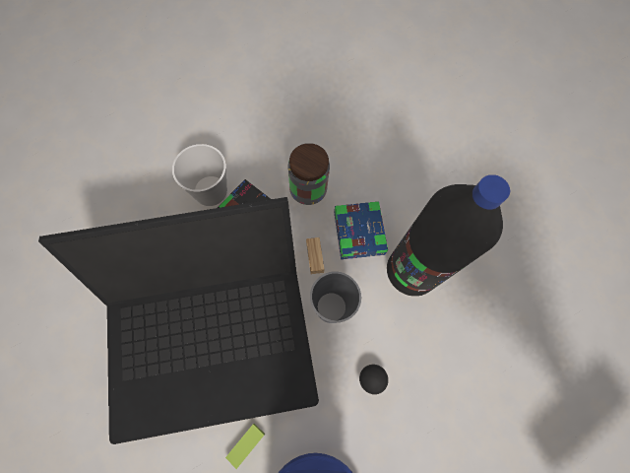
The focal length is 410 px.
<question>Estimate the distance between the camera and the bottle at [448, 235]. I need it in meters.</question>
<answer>It's roughly 0.450 m from the lens.</answer>
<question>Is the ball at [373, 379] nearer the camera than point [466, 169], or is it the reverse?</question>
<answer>The ball at [373, 379] is the nearer one.</answer>
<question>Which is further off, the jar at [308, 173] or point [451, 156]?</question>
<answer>My answer is point [451, 156].</answer>
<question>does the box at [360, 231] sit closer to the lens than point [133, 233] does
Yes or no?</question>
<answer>no</answer>
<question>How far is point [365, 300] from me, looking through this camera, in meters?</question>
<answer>0.674 m from the camera.</answer>
